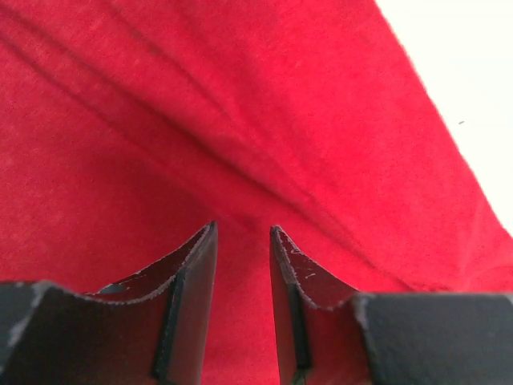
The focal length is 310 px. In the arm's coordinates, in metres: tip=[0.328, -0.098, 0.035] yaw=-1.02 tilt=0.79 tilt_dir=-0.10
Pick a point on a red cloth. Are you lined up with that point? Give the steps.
Red cloth: pixel (159, 118)
Going straight down, the gripper lands at: (222, 217)
Offset right in the image: about -0.030 m
Offset up in the image: about 0.052 m
Image right, in the arm's axes = (cos(yaw), sin(yaw)) = (cos(-1.02), sin(-1.02)) = (0.523, -0.852)
Image up, in the arm's axes = (-sin(yaw), cos(yaw)) = (0.852, 0.523)
Move = offset right * image right + offset up * image up = -0.030 * (0.523, -0.852) + 0.052 * (0.852, 0.523) = (0.029, 0.053) m
Goal = tip + move = (0.328, -0.098) + (0.029, 0.053) = (0.357, -0.045) m
Distance to move = sqrt(0.029^2 + 0.053^2) = 0.060 m
Lined up (within 0.02 m)? 0.060 >= 0.02, so no
